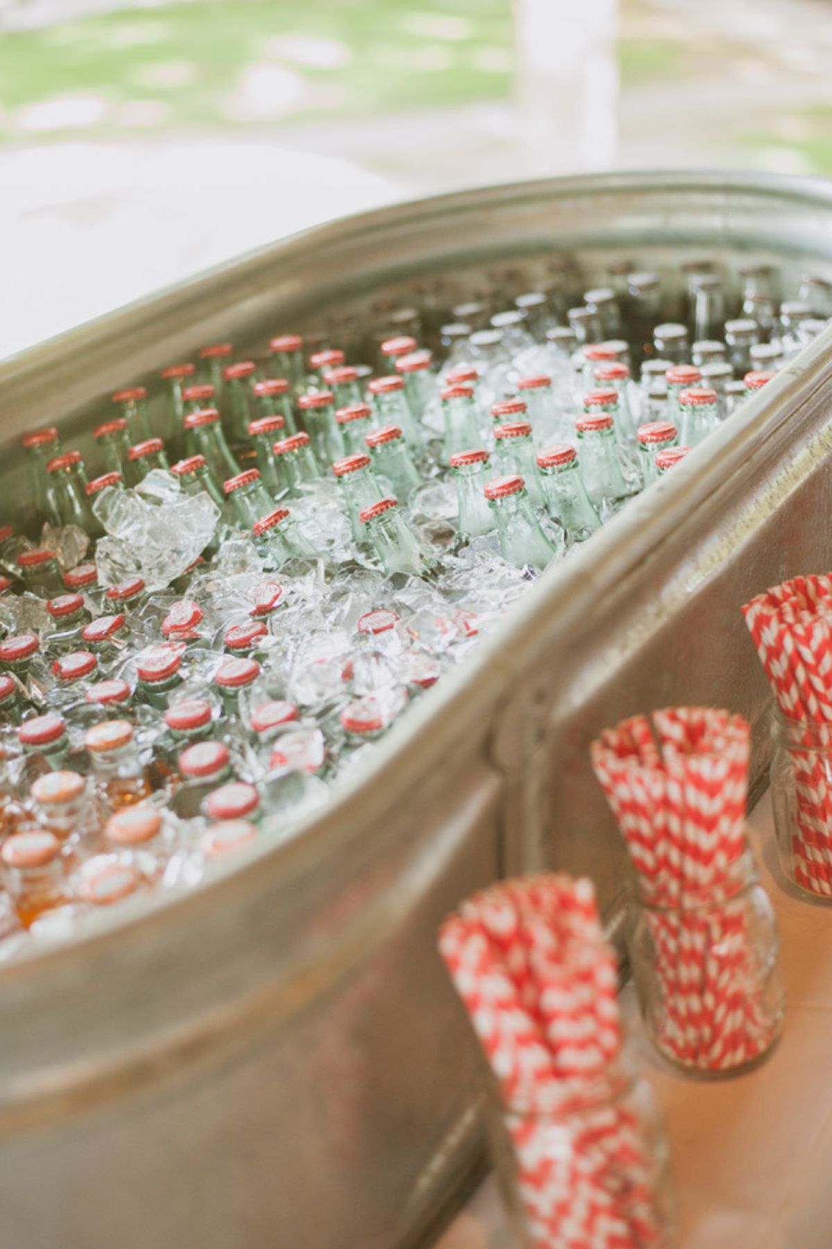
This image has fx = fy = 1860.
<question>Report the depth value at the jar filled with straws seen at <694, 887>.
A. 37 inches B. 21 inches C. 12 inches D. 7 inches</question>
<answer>A. 37 inches</answer>
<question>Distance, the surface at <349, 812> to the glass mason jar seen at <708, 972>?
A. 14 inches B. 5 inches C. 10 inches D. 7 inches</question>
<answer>C. 10 inches</answer>
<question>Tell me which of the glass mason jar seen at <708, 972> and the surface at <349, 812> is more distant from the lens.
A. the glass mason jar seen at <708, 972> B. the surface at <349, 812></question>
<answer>A. the glass mason jar seen at <708, 972></answer>
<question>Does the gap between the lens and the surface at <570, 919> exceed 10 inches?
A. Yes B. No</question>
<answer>A. Yes</answer>
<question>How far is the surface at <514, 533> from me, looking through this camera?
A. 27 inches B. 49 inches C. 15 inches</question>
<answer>B. 49 inches</answer>
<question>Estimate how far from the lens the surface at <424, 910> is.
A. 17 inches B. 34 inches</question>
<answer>B. 34 inches</answer>
